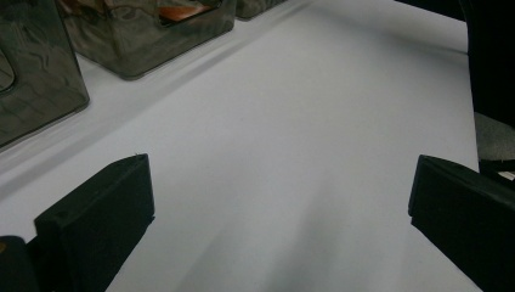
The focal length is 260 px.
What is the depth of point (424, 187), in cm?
7.3
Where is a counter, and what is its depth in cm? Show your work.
Location: (303, 122)
Opposite edges: (15, 145), (474, 145)
Size in the image = 474 − 15 = 459 px
Actual size ≈ 33.2 cm
Distance = focal length × actual size / size in the image = 260 × 33.2 / 459 = 18.8 cm
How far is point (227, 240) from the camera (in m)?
0.135
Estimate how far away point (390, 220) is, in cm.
15.8
